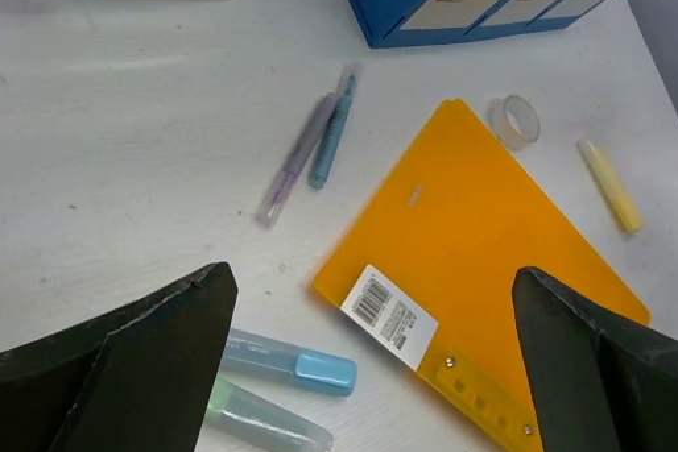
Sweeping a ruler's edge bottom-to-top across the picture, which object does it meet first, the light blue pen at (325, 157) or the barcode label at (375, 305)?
the barcode label
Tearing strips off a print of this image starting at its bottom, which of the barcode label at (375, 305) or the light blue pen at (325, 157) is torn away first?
the barcode label
